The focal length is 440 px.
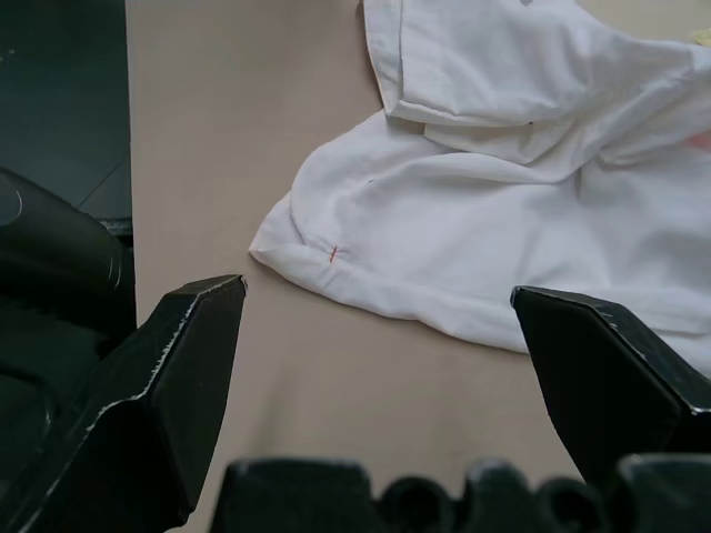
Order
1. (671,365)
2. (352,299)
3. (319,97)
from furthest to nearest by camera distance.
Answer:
(319,97)
(352,299)
(671,365)

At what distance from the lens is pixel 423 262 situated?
9.29 inches

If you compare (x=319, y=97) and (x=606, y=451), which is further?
(x=319, y=97)

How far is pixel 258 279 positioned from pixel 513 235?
0.490 feet

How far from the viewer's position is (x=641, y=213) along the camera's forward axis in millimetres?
270

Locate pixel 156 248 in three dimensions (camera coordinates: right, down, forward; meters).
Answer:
(-0.094, -0.008, 0.211)

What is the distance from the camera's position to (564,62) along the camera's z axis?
0.257 m

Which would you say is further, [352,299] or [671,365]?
[352,299]

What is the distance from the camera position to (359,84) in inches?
12.21

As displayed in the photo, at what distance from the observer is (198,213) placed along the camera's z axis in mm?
227

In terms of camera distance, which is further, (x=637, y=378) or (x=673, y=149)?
(x=673, y=149)

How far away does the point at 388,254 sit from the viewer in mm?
233

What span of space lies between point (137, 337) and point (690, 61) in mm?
307

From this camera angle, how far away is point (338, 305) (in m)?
0.218

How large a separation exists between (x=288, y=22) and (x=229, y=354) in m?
0.320

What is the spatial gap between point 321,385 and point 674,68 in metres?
0.258

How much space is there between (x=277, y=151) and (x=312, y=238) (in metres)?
0.069

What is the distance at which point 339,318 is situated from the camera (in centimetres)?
21.5

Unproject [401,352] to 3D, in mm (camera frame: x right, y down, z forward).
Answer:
(24, 42, 212)

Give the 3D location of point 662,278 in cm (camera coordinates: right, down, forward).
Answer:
(18.6, 0.8, 26.3)

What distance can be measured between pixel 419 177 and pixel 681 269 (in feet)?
0.546

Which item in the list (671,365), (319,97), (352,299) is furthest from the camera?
(319,97)

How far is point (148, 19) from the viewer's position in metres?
0.305
